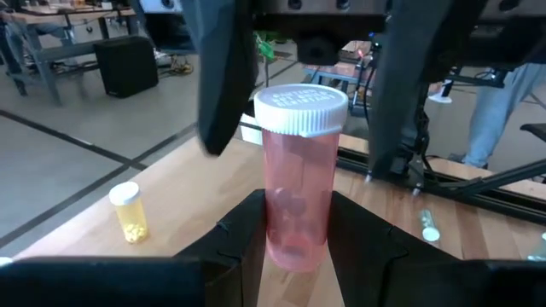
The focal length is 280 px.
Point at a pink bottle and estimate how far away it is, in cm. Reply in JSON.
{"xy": [300, 110], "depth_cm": 7.7}
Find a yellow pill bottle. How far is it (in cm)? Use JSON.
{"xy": [124, 194], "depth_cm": 26.8}
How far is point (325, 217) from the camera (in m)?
0.097
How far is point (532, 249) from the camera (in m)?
0.504
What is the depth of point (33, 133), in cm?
237.0
